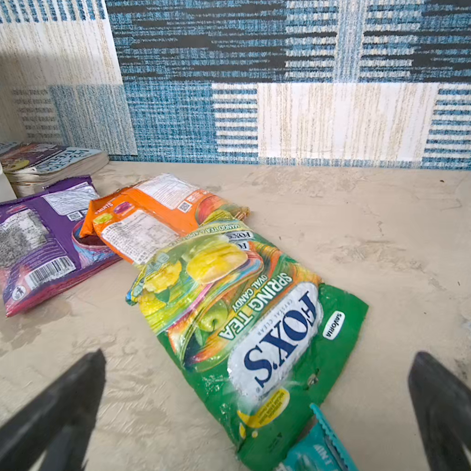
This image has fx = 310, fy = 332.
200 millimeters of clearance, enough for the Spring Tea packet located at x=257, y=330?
Yes
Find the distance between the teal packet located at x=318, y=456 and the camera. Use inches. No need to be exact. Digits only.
6
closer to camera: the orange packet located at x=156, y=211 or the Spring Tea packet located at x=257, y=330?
Spring Tea packet
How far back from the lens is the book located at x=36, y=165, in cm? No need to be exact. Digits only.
43
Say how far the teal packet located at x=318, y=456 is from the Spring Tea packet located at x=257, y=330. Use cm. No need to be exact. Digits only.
7
